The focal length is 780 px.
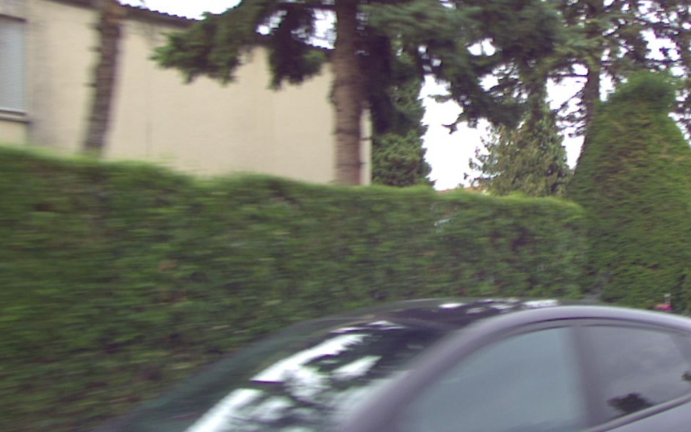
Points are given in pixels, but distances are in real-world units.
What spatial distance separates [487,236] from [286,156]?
1022cm

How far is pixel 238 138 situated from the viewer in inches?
641

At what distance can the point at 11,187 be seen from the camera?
194 inches

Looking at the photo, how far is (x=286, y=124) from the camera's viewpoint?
55.4 feet

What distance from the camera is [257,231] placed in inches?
229

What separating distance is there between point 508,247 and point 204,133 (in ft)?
31.9

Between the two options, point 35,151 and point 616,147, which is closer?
point 35,151

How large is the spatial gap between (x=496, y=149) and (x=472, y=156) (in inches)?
48.1

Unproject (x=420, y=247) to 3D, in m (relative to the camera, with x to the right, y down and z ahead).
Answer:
(0.65, 0.26, 6.65)

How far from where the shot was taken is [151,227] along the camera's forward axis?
5.36m

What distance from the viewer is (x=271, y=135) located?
16.7 metres

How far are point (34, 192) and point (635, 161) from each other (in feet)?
24.0

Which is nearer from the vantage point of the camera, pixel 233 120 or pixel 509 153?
pixel 233 120

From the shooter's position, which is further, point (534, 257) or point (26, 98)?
point (26, 98)

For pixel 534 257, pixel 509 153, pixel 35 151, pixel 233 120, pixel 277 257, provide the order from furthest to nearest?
pixel 509 153, pixel 233 120, pixel 534 257, pixel 277 257, pixel 35 151

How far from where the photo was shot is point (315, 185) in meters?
6.17

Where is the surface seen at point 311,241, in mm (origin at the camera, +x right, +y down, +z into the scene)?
(-244, 195, 6050)

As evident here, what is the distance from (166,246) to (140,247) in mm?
167

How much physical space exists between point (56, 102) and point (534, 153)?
85.0 ft

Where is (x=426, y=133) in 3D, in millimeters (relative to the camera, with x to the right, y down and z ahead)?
(2619, -2493, 24800)

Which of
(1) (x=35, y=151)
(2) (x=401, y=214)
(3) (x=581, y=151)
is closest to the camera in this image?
(1) (x=35, y=151)

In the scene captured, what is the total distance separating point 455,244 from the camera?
686 centimetres

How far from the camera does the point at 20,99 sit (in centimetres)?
1426
